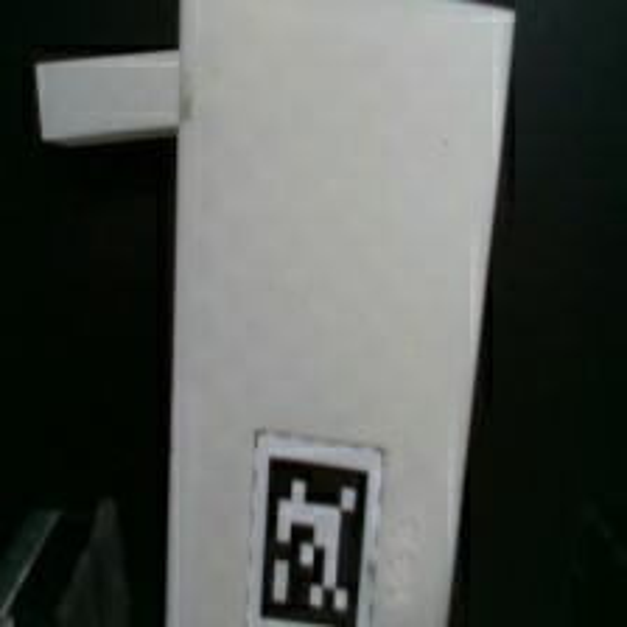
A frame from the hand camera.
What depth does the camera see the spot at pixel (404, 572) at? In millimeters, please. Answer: 88
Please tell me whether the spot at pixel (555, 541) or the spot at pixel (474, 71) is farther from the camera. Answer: spot at pixel (555, 541)
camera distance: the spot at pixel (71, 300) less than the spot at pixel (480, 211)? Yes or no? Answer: no
